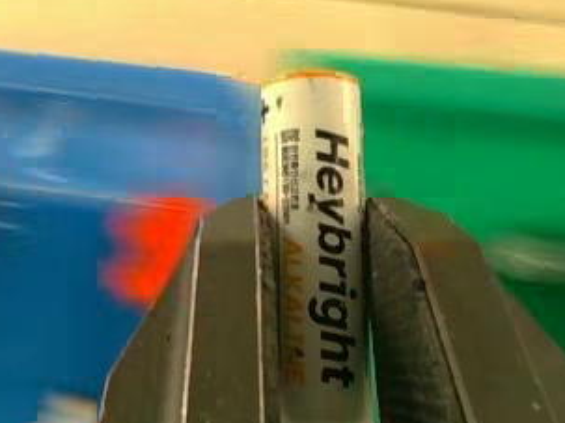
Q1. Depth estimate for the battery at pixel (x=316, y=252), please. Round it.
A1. Measured from the camera, the battery at pixel (x=316, y=252) is 0.09 meters away.

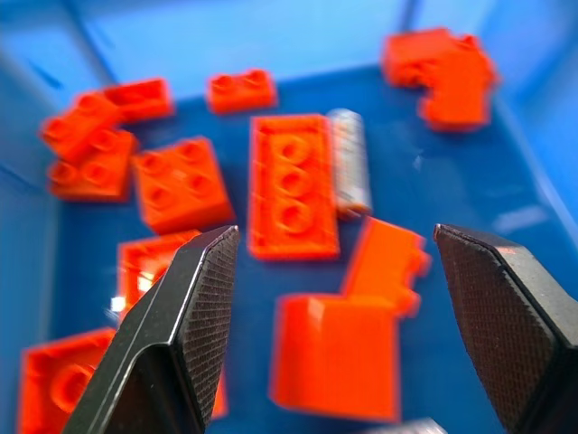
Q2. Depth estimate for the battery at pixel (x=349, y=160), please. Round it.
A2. Measured from the camera, the battery at pixel (x=349, y=160) is 0.16 meters away.

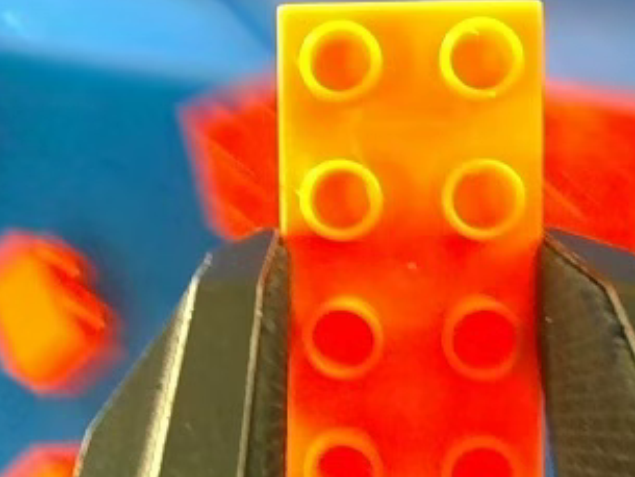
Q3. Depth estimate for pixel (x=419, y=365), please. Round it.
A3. Measured from the camera, pixel (x=419, y=365) is 0.09 meters away.

